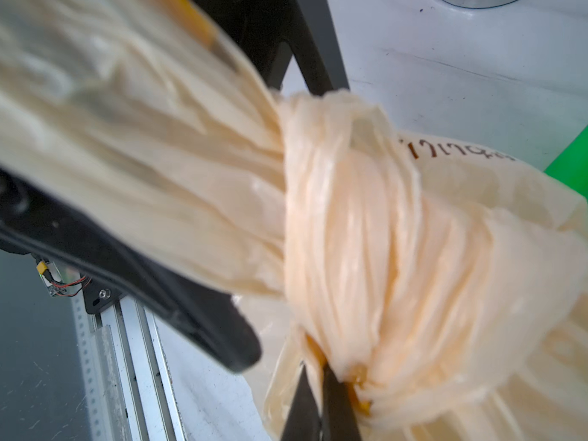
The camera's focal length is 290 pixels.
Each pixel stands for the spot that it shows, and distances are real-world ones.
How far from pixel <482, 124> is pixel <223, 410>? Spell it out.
thirty-eight centimetres
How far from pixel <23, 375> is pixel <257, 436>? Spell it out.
thirty-three centimetres
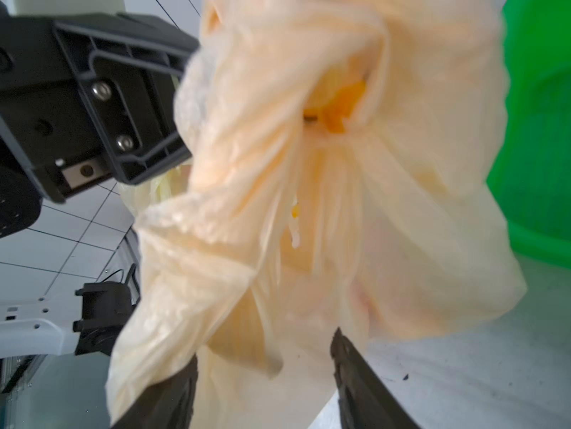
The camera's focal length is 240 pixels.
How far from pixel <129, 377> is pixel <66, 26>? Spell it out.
twelve centimetres
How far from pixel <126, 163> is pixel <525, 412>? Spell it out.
thirty-three centimetres
